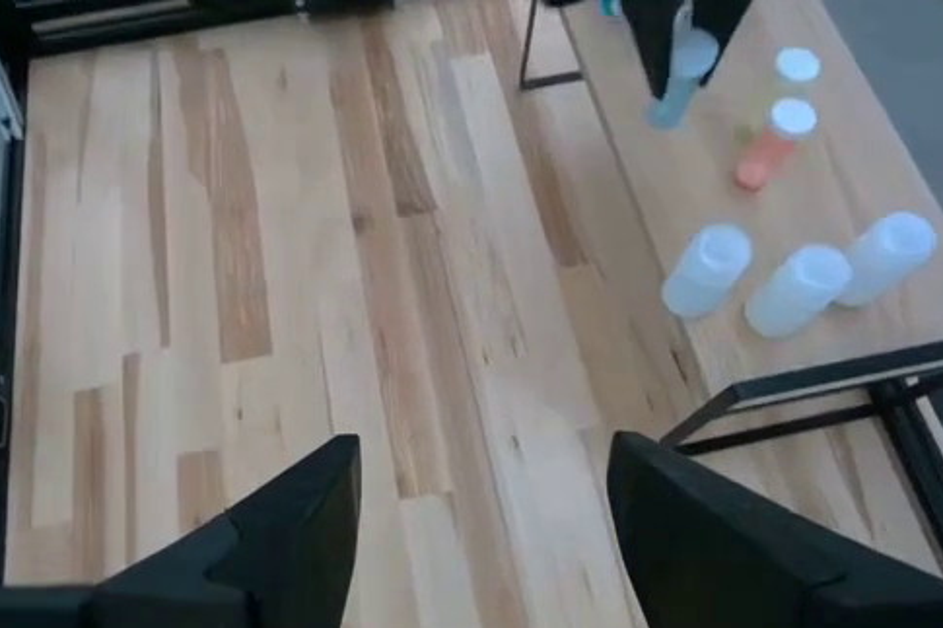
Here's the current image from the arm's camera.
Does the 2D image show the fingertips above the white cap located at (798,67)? Nope.
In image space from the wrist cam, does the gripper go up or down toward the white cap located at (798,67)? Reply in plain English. I'd say up.
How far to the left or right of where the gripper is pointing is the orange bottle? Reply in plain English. 21.0 centimetres to the right, roughly.
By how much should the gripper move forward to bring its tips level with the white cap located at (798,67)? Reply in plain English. Still 33.6 centimetres.
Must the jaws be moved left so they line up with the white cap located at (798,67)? nope
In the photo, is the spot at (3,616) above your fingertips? Nope.
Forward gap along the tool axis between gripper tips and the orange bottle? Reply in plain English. Still 31.0 centimetres.
